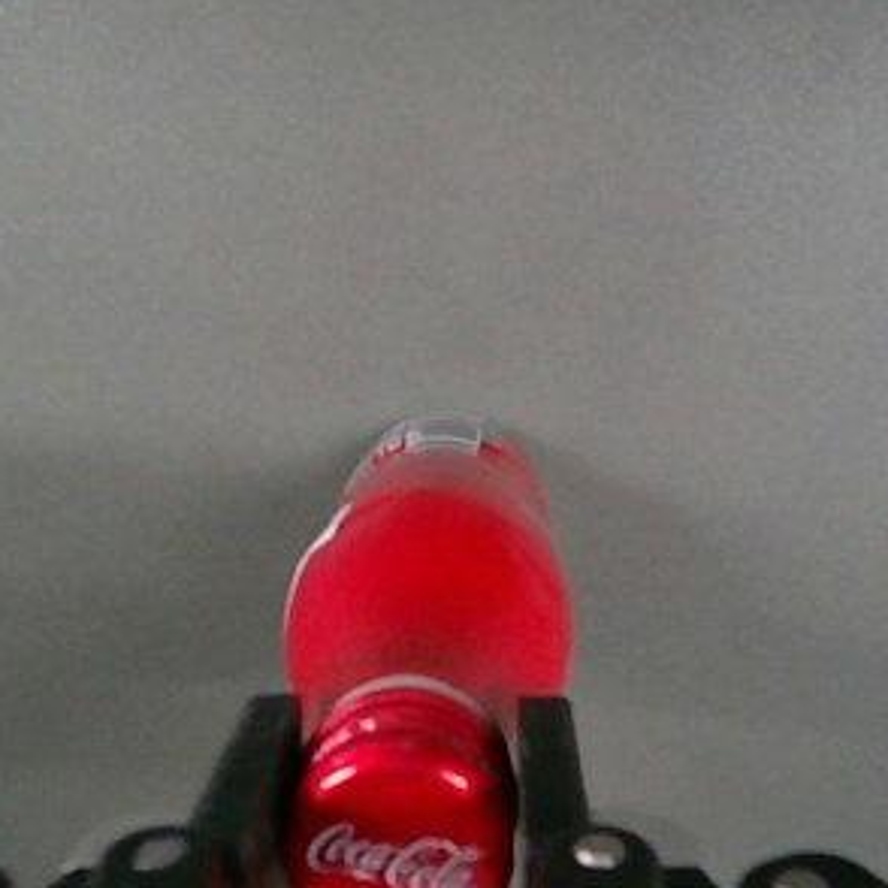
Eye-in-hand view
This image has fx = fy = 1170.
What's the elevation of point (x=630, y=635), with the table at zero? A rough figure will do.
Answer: 0 cm.
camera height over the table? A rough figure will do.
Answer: 30 cm.
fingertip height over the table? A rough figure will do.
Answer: 15 cm.
